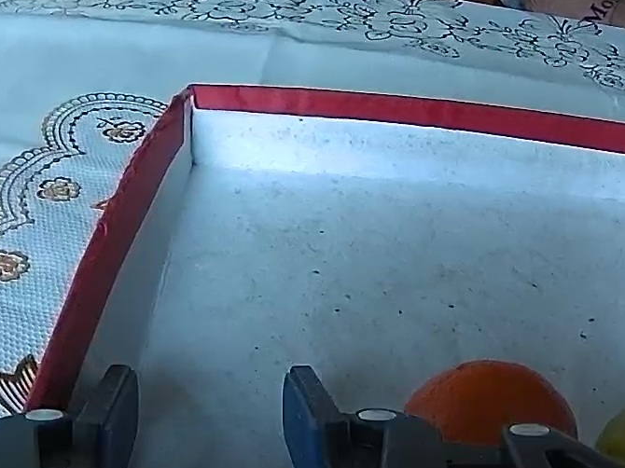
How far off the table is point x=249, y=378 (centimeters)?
It's 0.0 cm up.
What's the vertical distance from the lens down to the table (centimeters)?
It's 14.5 cm up.
